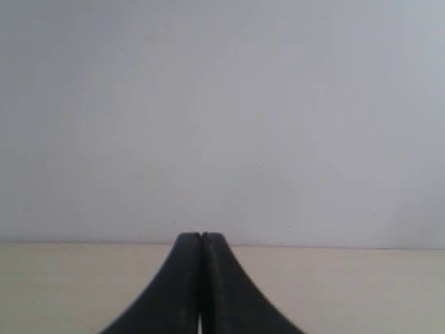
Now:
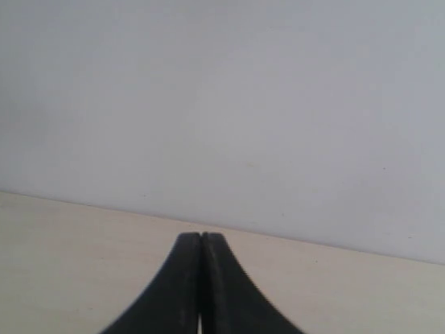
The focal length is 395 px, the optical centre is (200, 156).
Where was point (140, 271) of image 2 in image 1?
[20, 304]
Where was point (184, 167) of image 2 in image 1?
[66, 186]
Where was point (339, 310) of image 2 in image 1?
hidden
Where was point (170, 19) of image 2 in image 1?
[35, 32]
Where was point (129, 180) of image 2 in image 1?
[3, 206]
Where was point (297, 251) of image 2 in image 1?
hidden
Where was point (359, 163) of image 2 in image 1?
[237, 165]
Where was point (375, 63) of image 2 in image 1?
[241, 73]
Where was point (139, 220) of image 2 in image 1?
[19, 248]
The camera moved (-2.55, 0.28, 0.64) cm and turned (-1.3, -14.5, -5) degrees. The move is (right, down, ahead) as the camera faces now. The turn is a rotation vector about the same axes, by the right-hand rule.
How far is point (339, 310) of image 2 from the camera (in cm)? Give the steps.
In image 1: hidden, so can't triangulate
Estimated depth ≈ 54.8 cm
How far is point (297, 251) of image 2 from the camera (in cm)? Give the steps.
In image 1: hidden, so can't triangulate
Estimated depth ≈ 69.0 cm
